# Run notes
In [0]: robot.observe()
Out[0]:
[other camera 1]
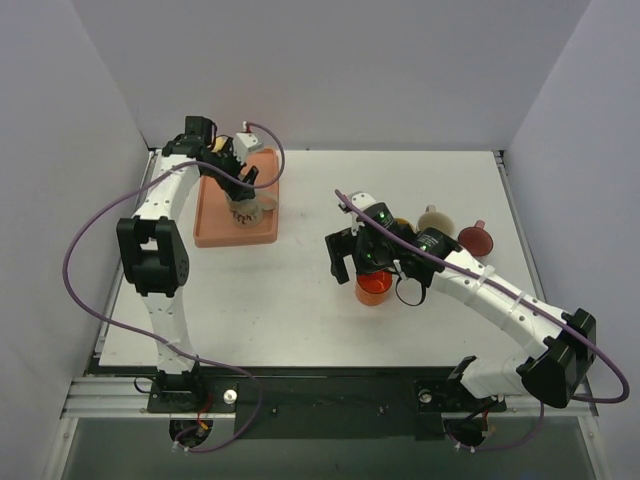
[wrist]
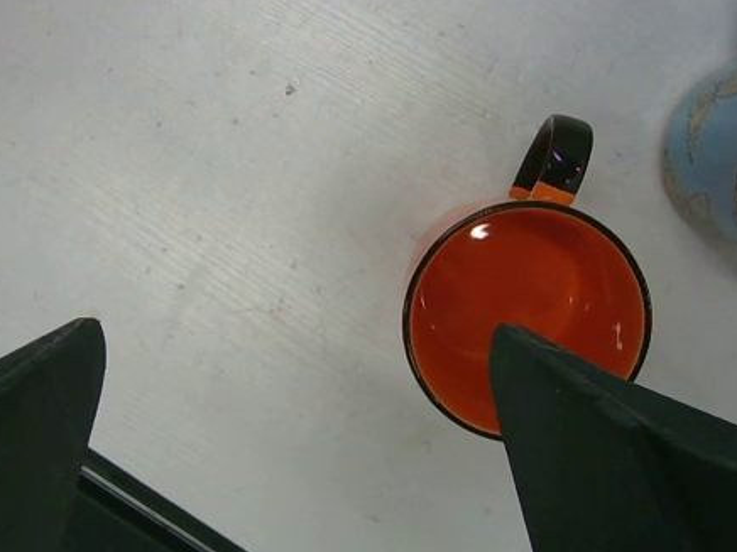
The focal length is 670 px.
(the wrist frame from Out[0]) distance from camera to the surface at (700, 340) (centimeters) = 32.7
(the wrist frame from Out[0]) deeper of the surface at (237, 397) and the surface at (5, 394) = surface at (237, 397)
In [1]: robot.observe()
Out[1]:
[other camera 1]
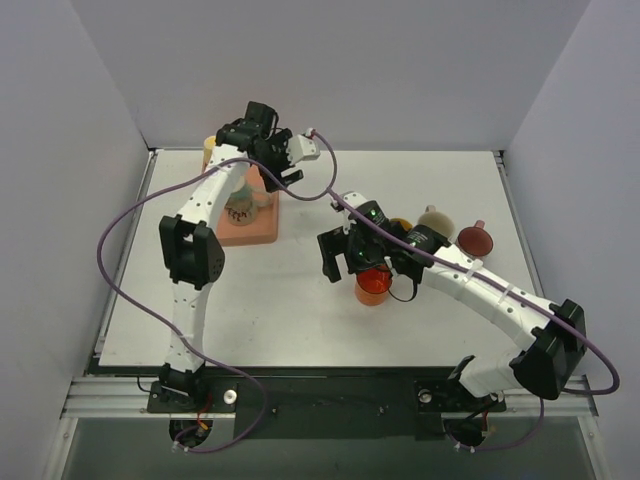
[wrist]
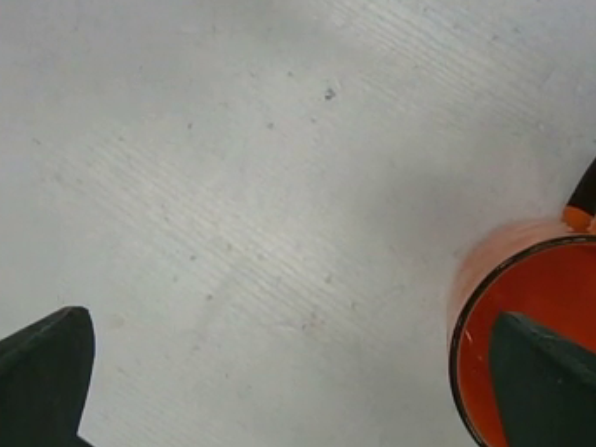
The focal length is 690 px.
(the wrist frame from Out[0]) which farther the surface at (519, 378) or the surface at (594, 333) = surface at (594, 333)
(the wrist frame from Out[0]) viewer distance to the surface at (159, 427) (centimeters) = 34.9
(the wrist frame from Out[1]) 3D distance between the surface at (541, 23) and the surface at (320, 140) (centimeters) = 10.8
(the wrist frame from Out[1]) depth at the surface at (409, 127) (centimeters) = 30.9
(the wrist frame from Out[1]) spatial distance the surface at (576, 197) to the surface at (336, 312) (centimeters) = 11.9
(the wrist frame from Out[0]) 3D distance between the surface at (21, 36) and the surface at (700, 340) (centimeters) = 36.6
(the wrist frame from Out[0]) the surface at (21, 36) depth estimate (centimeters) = 31.9
